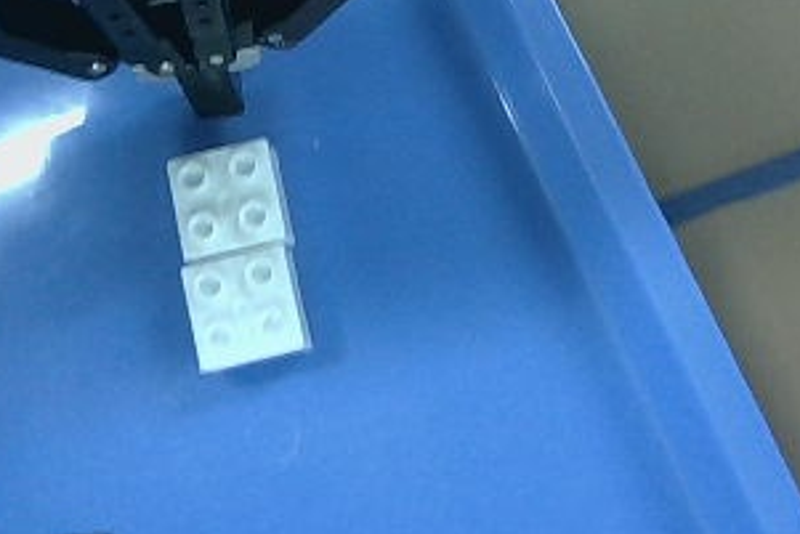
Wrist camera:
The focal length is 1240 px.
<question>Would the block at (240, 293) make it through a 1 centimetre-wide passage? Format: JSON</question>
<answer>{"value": false}</answer>
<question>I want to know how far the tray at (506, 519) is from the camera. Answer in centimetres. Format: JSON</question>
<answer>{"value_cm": 37}</answer>
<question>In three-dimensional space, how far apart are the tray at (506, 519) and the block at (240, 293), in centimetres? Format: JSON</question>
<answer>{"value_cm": 10}</answer>
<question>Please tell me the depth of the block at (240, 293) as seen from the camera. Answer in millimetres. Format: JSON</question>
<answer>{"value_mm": 373}</answer>
